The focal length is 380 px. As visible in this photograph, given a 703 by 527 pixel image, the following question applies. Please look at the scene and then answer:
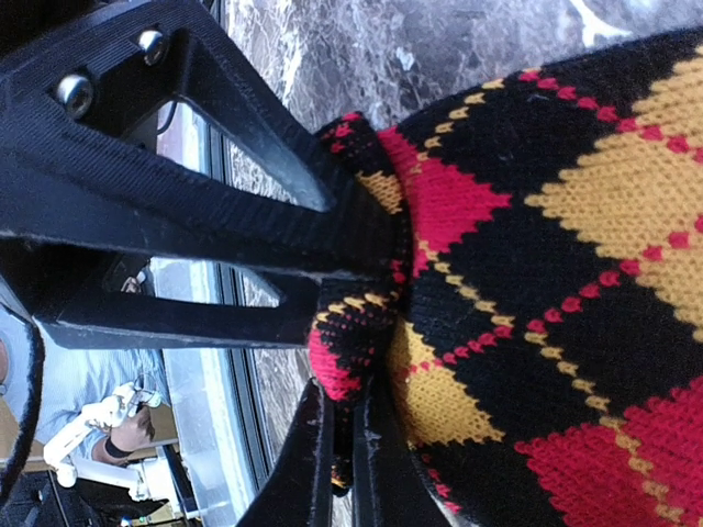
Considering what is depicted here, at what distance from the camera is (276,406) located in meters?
0.165

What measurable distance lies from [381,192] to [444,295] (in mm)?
24

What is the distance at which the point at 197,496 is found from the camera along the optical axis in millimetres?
517

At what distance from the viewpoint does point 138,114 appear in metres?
0.067

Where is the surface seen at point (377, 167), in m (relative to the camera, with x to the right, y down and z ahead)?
(0.007, -0.019, 0.074)

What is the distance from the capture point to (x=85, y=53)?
0.163ft

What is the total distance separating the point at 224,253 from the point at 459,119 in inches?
1.75

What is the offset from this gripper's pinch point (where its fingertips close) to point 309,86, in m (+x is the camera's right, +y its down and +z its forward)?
(-0.012, -0.092, 0.040)

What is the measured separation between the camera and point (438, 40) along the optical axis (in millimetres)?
71

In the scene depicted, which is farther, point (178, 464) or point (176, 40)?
point (178, 464)

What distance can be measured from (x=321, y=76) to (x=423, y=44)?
1.87 inches

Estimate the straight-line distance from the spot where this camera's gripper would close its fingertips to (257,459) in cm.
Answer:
15.8

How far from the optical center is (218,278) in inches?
9.30

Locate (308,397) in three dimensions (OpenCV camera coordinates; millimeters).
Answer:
(-6, 25, 69)

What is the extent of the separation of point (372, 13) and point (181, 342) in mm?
100

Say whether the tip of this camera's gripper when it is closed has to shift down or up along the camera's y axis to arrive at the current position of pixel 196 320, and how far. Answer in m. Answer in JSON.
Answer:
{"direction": "up", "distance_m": 0.017}

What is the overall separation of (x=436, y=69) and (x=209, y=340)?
79 mm

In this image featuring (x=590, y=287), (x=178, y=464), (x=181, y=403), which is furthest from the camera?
(x=178, y=464)

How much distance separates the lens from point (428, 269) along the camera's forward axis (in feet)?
0.219

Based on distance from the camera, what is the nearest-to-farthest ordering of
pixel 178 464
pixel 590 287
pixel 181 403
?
pixel 590 287 → pixel 181 403 → pixel 178 464

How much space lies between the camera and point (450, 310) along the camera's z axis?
0.062 metres

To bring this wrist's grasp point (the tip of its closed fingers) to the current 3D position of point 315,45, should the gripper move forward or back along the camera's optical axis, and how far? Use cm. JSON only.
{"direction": "forward", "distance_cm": 3.5}

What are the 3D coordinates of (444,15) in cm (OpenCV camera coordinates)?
(2.3, -5.5, 6.9)

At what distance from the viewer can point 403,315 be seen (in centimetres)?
7.3

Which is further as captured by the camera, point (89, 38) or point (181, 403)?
point (181, 403)

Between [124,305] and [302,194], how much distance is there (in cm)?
5.0

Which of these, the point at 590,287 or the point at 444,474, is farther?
the point at 444,474
